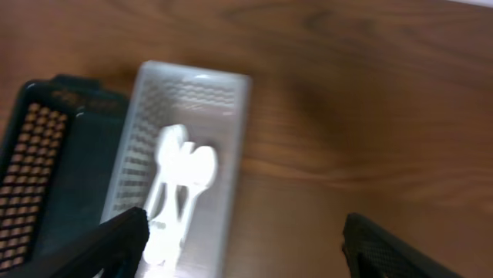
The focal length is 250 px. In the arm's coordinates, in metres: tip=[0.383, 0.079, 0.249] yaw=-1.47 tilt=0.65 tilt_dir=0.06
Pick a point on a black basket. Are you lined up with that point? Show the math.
Black basket: pixel (58, 149)
Where the gripper would land if it went straight down: (239, 204)
Error right in the picture ≈ -0.247 m
Error up in the picture ≈ 0.071 m
Picture right, in the arm's axes = (cos(yaw), sin(yaw)) = (cos(-1.47), sin(-1.47)) = (0.101, -0.995)
Picture up, in the arm's axes = (-sin(yaw), cos(yaw)) = (0.995, 0.101)
Move = error right × picture right + error up × picture up = -0.247 × (0.101, -0.995) + 0.071 × (0.995, 0.101) = (0.046, 0.253) m
New position = tip + move = (0.383, 0.079) + (0.046, 0.253) = (0.429, 0.332) m
Distance to move = √(0.046² + 0.253²) = 0.257 m
Lined up (within 0.02 m)? 0.257 ≥ 0.02, so no
